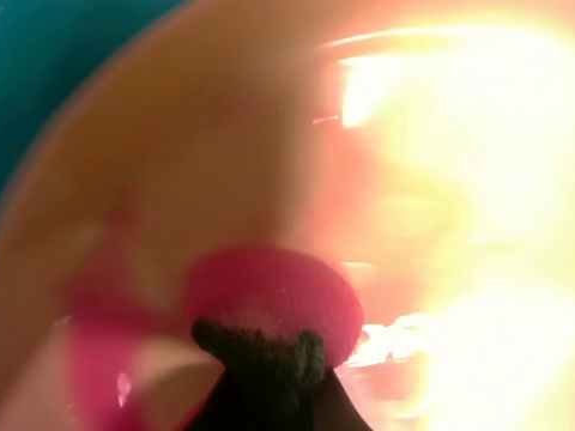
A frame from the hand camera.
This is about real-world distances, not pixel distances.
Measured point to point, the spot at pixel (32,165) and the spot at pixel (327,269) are 0.07 metres apart.
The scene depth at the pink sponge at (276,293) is 0.08 metres.
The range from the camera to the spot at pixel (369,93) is 0.08 metres.
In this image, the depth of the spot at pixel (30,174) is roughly 0.08 metres.
